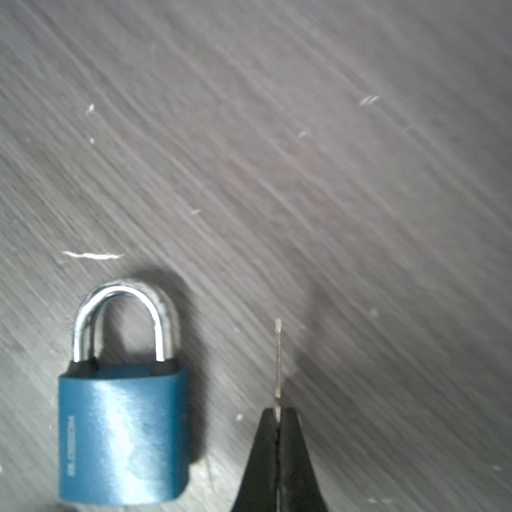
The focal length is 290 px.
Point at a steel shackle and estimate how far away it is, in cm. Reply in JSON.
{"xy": [161, 308], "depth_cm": 10.7}
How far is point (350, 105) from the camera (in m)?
0.113
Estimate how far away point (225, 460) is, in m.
0.109
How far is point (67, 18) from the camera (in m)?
0.122
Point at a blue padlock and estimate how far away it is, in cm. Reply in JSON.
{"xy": [122, 404], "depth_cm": 9.6}
